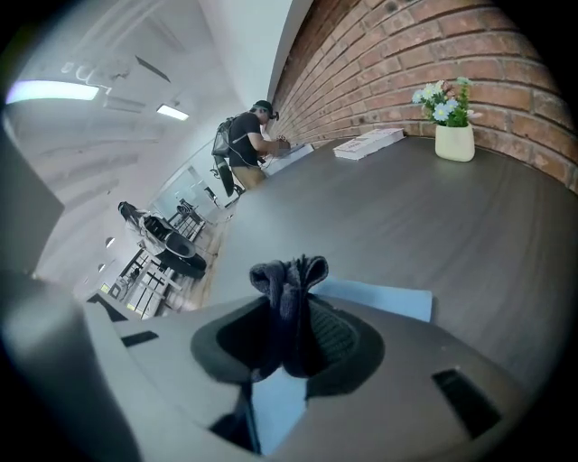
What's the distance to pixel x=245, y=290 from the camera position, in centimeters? 23.2 centimeters or so.
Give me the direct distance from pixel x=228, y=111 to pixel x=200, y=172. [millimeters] approx 2145 millimeters
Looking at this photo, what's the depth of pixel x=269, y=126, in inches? Approximately 105.4 inches.
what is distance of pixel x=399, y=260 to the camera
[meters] Its depth is about 0.134 meters.
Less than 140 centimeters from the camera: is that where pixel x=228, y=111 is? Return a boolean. False
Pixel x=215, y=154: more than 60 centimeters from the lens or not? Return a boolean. True
